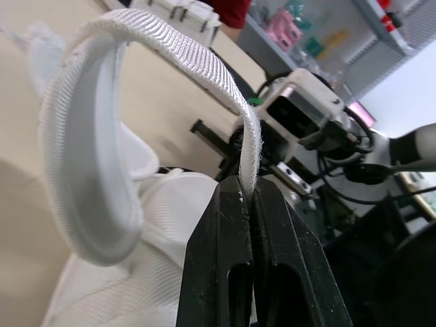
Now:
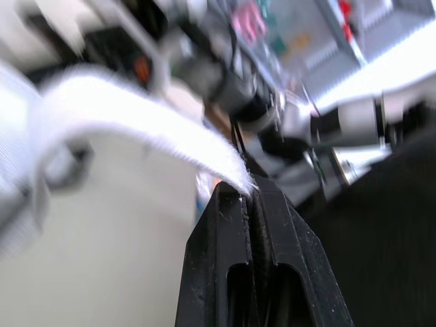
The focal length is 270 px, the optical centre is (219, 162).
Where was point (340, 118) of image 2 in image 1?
[417, 141]
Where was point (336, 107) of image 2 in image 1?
[413, 132]
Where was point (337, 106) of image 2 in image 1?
[413, 131]
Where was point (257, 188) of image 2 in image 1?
on the gripper
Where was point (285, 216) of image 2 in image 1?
on the gripper
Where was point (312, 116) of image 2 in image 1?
[388, 141]
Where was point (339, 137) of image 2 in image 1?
[419, 159]
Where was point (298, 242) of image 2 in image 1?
on the gripper
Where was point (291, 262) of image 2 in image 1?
on the gripper
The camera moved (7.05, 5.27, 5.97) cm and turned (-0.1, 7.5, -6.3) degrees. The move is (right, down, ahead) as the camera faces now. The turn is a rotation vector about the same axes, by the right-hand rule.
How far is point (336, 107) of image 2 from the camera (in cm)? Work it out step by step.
Same point in image 1: (413, 132)
Lens distortion: small
Corrected for the turn = (413, 132) rotated by (0.1, -7.5, 6.3) degrees = (366, 152)
Shift in y = 152 - 107 = 45 px
Pixels from centre = 152 - 162 = -10 px
Depth = (focal length · move down - pixels from centre · move ahead) / shift = (270 · 5.27 - (-10) · 5.97) / 45 = (1422.9 - (-59.7)) / 45 = 1482.6 / 45 = 32.9 cm
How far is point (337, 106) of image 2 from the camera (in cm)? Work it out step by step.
Same point in image 1: (413, 131)
Lens distortion: small
Corrected for the turn = (413, 131) rotated by (0.1, -7.5, 6.3) degrees = (366, 151)
Shift in y = 151 - 106 = 45 px
Pixels from centre = 151 - 162 = -11 px
Depth = (focal length · move down - pixels from centre · move ahead) / shift = (270 · 5.27 - (-11) · 5.97) / 45 = (1422.9 - (-65.67)) / 45 = 1488.57 / 45 = 33.1 cm
